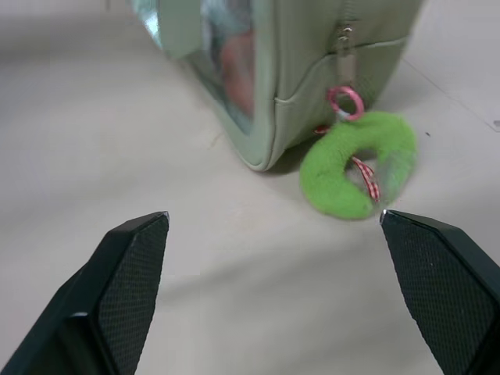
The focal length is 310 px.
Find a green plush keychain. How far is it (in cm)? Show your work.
Location: (383, 133)
Edges: (316, 142), (408, 177)
Size in the image = √((408 − 316)² + (177 − 142)²) = 98 px
True size ≈ 6.0 cm
Distance = focal length × true size ÷ size in the image = 310 × 6.0 ÷ 98 = 19.0 cm
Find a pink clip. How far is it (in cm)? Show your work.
Location: (355, 97)
Edges: (339, 87), (355, 120)
Size in the image = √((355 − 339)² + (120 − 87)²) = 37 px
True size ≈ 2.2 cm
Distance = focal length × true size ÷ size in the image = 310 × 2.2 ÷ 37 = 18.4 cm
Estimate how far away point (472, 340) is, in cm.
6.3
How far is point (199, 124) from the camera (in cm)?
22.2
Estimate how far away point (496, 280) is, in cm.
6.1
